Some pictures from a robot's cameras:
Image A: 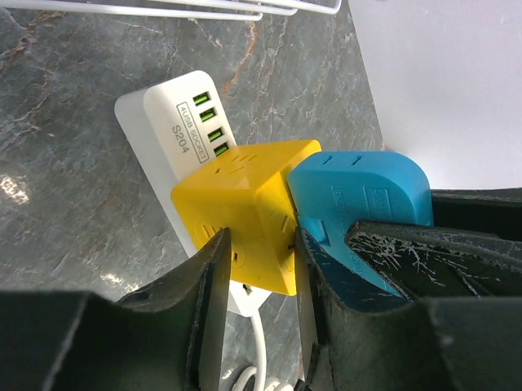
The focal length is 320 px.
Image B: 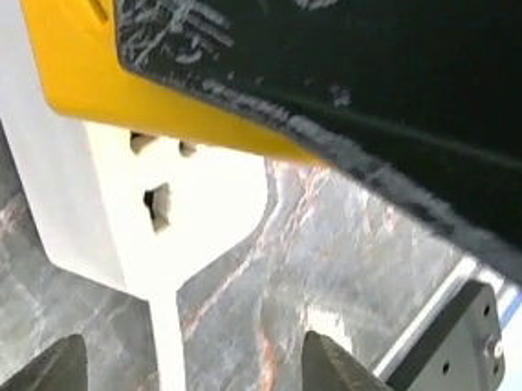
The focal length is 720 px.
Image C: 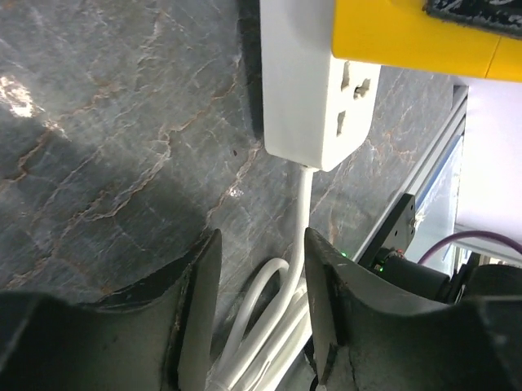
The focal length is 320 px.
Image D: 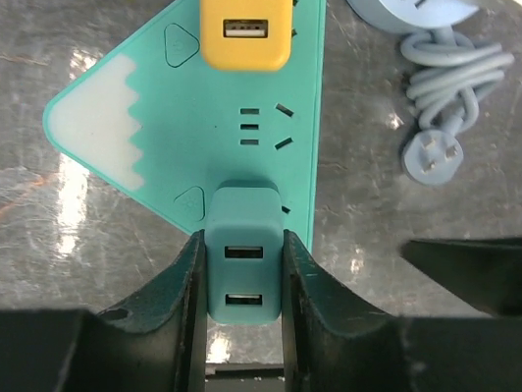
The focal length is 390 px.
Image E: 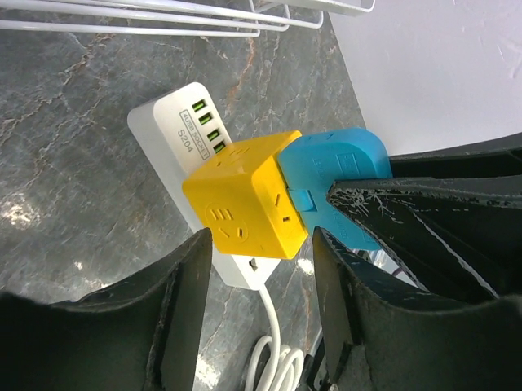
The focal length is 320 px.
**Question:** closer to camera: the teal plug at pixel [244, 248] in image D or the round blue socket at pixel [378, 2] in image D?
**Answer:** The teal plug.

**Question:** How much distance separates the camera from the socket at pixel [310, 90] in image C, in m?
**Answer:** 0.119 meters.

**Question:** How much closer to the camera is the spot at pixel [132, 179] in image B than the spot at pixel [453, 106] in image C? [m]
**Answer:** 0.261 meters.

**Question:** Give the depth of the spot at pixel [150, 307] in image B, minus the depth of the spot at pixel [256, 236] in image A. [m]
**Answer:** 0.054 meters.

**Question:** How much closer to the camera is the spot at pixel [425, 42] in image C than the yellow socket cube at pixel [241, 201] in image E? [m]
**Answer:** 0.092 meters.

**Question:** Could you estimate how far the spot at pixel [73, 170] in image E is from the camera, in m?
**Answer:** 0.180 meters.

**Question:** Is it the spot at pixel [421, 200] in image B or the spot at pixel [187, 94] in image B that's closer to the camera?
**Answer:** The spot at pixel [421, 200] in image B.

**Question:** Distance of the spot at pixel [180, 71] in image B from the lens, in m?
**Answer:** 0.091 meters.

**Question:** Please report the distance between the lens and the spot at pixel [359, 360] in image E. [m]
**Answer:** 0.075 meters.

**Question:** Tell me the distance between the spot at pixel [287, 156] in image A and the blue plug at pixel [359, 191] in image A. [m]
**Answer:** 0.047 meters.

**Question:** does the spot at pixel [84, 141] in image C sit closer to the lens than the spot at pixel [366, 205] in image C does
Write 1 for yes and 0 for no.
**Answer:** 1

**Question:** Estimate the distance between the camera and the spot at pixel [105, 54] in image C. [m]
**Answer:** 0.099 meters.

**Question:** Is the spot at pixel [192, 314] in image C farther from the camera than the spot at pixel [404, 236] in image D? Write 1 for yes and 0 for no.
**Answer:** 0

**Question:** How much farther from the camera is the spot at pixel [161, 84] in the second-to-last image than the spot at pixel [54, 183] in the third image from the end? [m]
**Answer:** 0.052 meters.

